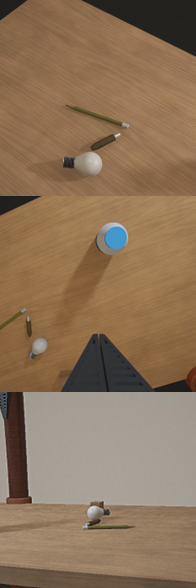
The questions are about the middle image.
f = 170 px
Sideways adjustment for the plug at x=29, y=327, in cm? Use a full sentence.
Laterally, the plug at x=29, y=327 lies away from the gripper tips by 14.5 cm left.
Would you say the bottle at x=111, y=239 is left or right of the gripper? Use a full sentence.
Relative to the gripper, the bottle at x=111, y=239 is on the right.
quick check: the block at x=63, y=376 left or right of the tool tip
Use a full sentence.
Measured against the claw, the block at x=63, y=376 lies left.
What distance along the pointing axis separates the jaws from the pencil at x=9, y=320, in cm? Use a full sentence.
The remaining forward travel before the fingers are even with the pencil at x=9, y=320 is 23.1 cm.
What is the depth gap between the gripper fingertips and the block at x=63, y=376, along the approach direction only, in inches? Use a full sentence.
Moving straight along its axis, the tool tip reaches the level of the block at x=63, y=376 after 8.4 in.
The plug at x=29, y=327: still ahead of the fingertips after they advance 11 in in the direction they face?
Nope
